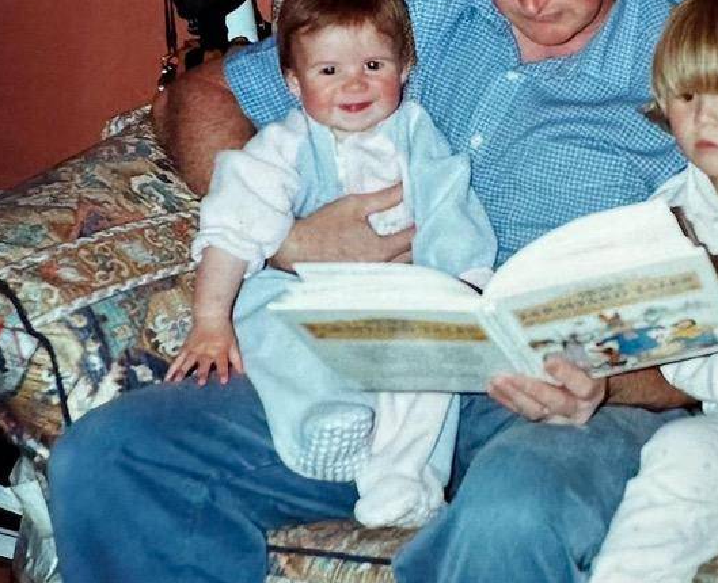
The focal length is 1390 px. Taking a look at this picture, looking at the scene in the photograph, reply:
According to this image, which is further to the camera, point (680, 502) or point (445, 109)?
point (445, 109)

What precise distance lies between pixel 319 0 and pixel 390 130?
0.20 m

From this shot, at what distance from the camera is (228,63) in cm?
202

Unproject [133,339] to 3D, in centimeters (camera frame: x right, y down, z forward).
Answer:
(-29, 6, 185)

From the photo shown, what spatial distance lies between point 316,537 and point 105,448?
0.27 metres

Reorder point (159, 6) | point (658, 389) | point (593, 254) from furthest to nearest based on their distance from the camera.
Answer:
point (159, 6)
point (658, 389)
point (593, 254)

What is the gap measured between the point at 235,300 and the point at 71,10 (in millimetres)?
1300

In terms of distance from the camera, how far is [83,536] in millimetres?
1671

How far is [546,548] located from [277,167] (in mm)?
655

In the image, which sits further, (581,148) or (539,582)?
(581,148)

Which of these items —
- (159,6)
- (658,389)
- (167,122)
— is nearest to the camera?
(658,389)

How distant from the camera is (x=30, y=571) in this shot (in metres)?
2.00

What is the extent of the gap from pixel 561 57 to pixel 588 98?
2.6 inches

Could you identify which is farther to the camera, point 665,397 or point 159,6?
point 159,6

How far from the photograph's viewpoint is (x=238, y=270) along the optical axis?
1.82m

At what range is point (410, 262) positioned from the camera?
1.85 m

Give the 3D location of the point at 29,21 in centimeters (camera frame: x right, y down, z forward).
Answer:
(-70, -57, 298)

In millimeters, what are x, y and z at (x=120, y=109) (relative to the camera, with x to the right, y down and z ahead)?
(-502, -386, 2963)

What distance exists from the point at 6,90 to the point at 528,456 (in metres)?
1.92

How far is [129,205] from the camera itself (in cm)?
199

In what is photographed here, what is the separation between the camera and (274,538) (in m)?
1.72

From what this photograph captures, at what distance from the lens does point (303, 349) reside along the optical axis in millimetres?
1722

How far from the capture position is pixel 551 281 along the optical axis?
138 cm
